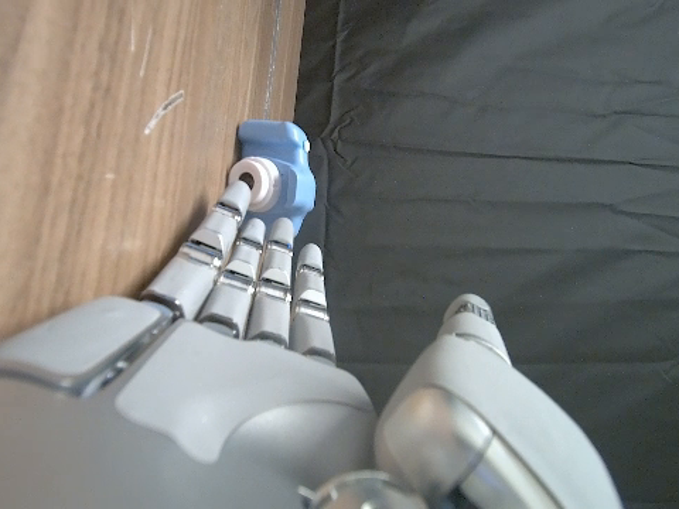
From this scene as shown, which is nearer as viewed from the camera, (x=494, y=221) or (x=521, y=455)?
(x=521, y=455)

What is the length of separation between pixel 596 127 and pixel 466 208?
1.116 feet

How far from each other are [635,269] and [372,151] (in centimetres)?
60.9

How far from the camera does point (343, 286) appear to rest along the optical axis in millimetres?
707

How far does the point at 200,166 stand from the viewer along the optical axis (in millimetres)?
175

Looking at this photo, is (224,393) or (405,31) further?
(405,31)

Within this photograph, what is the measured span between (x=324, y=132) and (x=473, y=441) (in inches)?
30.26

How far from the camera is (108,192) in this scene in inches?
3.83

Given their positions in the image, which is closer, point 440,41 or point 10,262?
point 10,262

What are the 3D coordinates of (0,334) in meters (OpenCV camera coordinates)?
(-0.077, 0.017, 0.063)

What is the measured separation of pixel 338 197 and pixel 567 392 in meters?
0.618

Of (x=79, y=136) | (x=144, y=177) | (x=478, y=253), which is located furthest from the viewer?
(x=478, y=253)

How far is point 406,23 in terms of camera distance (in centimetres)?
80.2

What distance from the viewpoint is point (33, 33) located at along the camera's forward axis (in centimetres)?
6.7

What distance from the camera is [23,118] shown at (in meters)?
0.066

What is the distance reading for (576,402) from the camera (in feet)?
2.282

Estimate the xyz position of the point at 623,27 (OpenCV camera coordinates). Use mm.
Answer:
(649, -484, 812)

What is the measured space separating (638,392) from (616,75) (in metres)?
0.647

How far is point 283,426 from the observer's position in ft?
0.195

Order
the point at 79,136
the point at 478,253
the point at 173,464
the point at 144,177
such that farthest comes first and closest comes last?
the point at 478,253
the point at 144,177
the point at 79,136
the point at 173,464

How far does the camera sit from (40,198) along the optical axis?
7.2 cm

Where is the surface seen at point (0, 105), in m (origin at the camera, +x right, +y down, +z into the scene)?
(-0.072, -0.029, 0.061)
